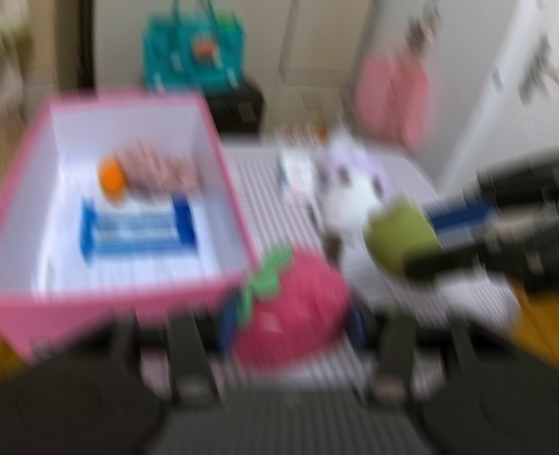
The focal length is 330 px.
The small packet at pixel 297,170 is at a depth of 46 cm.
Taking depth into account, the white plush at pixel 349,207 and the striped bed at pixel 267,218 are 10 cm apart.
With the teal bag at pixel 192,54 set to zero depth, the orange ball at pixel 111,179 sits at -46 cm.
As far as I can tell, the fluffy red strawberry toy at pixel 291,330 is 13 cm from the camera.
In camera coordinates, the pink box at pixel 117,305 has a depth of 18 cm.
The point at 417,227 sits 17 cm from the camera.
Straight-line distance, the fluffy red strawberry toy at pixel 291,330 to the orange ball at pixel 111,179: 32 cm.
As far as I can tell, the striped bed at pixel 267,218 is 41 cm from the camera.
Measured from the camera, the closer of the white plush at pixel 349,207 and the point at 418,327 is the point at 418,327.
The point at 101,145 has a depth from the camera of 38 cm.
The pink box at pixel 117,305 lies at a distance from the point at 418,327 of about 17 cm.
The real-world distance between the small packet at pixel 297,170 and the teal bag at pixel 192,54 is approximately 60 cm.
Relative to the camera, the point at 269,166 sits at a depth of 49 cm.
